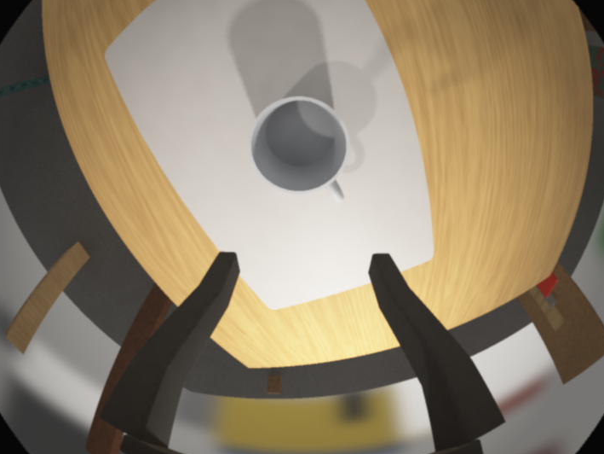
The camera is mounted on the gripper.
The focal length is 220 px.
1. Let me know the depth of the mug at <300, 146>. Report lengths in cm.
25.5 cm.
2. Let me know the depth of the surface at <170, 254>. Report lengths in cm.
35.9 cm.
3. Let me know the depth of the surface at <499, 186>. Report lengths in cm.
27.3 cm.
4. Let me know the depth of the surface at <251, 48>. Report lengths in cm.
19.0 cm.
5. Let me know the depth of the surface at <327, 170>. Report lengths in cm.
22.0 cm.
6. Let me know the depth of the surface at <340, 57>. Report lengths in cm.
19.7 cm.
